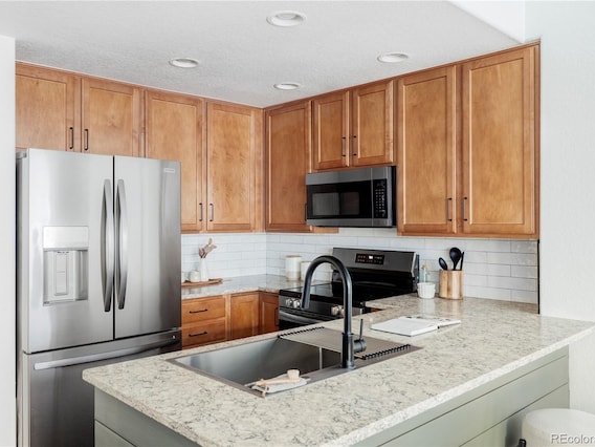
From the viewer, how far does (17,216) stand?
2.61m

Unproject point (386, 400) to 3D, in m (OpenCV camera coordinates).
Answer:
(0.25, 0.49, 1.43)

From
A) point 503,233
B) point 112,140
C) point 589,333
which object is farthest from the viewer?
point 112,140

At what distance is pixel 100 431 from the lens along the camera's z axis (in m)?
1.70

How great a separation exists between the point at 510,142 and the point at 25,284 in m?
2.62

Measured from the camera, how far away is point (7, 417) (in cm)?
256

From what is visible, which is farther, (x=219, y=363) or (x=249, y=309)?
(x=249, y=309)

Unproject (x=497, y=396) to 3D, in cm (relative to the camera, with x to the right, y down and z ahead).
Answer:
(75, 65, 194)

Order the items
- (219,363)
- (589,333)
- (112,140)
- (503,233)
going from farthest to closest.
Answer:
1. (112,140)
2. (503,233)
3. (589,333)
4. (219,363)

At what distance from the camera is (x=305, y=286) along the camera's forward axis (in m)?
1.74

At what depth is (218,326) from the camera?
353 cm

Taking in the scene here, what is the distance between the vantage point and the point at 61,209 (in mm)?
2626

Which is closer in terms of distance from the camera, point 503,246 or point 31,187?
point 31,187

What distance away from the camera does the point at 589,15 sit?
2433mm

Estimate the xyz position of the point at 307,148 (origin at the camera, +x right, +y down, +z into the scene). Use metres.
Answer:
(0.07, -0.57, 3.86)

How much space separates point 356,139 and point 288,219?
0.92 m

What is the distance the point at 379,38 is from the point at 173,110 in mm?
1685

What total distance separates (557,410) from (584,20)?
1.77 m

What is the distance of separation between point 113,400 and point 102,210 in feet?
4.59

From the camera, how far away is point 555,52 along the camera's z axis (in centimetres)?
254

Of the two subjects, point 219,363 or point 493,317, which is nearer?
point 219,363

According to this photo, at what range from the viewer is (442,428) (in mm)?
1663

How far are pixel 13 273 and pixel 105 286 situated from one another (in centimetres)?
46
